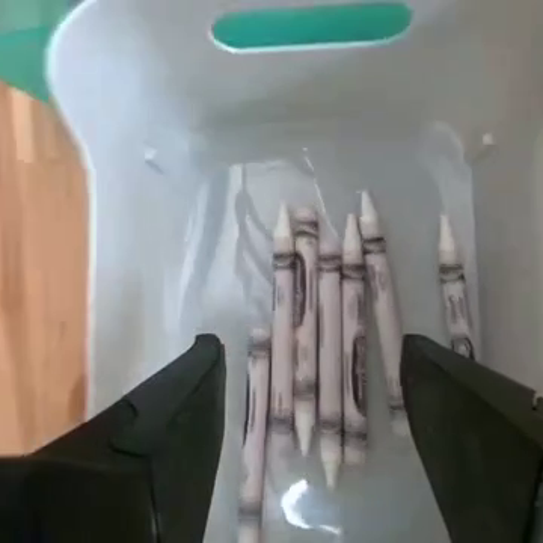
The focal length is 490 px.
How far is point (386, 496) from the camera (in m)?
0.18
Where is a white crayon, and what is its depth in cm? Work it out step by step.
Location: (374, 242)
Endpoints: (366, 191), (404, 433)
Size in pixels = sqrt((404 - 366)^2 + (433 - 191)^2) = 245 px
Real size: about 9.2 cm
Depth = focal length * real size / size in pixels = 490 * 9.2 / 245 = 18.4 cm
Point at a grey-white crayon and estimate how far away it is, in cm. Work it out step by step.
Location: (353, 269)
Endpoints: (352, 214), (355, 463)
Size in pixels = sqrt((355 - 352)^2 + (463 - 214)^2) = 249 px
Real size: about 9.4 cm
Depth = focal length * real size / size in pixels = 490 * 9.4 / 249 = 18.5 cm
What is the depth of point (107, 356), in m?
0.15
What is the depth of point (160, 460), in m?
0.06
